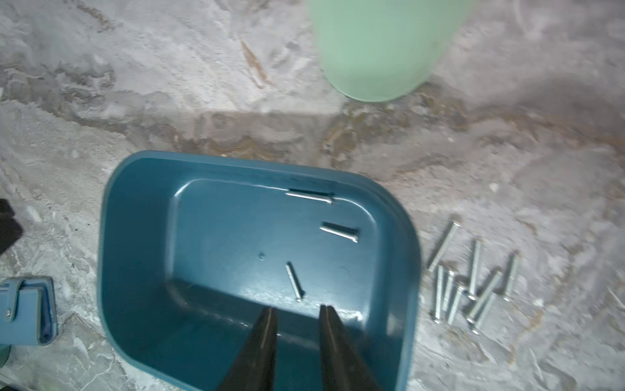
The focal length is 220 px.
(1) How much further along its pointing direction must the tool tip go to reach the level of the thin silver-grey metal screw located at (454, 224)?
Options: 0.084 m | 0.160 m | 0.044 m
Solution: 0.084 m
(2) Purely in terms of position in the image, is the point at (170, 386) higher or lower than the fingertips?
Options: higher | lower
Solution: lower
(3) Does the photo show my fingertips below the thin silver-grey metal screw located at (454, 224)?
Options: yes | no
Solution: yes
